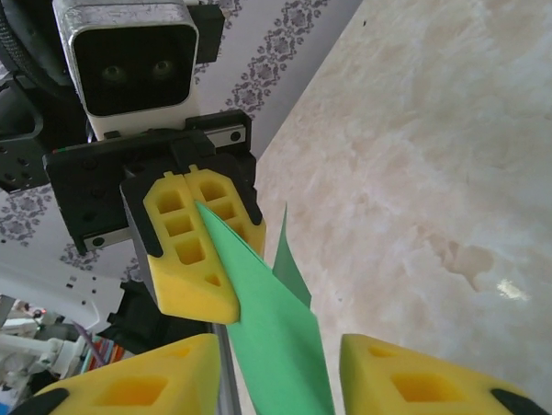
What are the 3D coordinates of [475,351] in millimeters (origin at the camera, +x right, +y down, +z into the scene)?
(125, 90, 221)

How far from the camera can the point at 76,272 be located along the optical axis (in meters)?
0.444

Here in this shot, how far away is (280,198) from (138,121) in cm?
40.8

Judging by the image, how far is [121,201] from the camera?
162mm

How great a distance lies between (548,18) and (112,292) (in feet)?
1.745

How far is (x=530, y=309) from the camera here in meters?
0.207

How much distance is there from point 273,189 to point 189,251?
0.462 metres

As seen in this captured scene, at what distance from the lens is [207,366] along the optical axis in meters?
0.080

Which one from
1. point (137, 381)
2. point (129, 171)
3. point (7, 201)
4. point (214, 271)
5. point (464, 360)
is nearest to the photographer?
point (137, 381)

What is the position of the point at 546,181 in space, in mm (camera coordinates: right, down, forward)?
(179, -17, 235)

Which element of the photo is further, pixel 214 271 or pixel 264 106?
pixel 264 106

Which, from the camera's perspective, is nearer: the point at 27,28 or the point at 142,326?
the point at 27,28

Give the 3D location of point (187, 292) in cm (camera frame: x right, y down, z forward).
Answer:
(-3.1, 2.9, 12.5)

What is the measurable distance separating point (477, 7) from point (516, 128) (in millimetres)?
180

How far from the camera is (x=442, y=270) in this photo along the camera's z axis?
0.877 ft

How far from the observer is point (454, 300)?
249 millimetres

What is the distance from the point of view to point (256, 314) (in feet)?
0.356

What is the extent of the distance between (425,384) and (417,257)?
9.39 inches

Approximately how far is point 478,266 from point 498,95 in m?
0.153

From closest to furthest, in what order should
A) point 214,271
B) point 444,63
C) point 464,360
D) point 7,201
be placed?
1. point 214,271
2. point 464,360
3. point 444,63
4. point 7,201

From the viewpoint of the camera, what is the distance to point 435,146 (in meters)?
0.335

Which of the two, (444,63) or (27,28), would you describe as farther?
(444,63)

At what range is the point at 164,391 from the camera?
63 millimetres
